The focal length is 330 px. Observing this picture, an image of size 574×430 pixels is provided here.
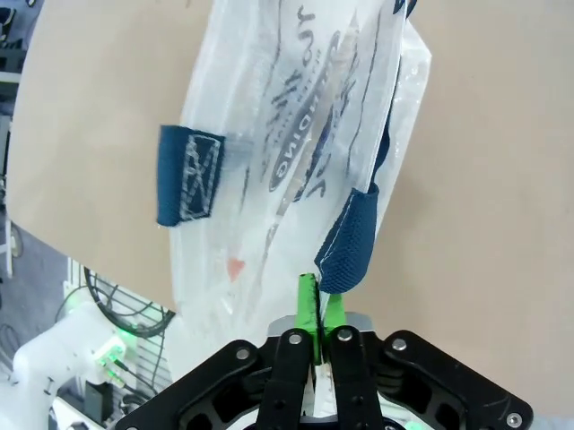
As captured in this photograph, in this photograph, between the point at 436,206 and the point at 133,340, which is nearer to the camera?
the point at 436,206

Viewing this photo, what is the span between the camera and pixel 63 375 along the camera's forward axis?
419mm

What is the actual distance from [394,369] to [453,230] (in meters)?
0.269

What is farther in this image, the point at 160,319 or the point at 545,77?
the point at 160,319

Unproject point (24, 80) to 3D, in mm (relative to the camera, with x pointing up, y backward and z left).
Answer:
(258, -413, 490)

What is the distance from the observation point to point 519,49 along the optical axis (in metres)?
0.282

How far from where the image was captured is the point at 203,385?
85 mm

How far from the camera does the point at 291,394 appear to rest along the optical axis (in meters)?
0.079

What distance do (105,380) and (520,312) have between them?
742 millimetres

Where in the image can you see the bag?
(287, 152)

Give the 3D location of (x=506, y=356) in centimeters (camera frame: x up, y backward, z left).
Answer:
(-16.5, -31.2, -26.2)

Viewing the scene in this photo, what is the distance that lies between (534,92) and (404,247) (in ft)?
0.803

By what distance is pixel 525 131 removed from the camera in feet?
0.958

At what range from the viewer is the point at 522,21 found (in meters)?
0.275

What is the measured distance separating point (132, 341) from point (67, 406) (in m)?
0.305

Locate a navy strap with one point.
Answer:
(351, 236)

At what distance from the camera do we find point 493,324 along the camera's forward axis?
1.030 feet

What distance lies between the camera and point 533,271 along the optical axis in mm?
300
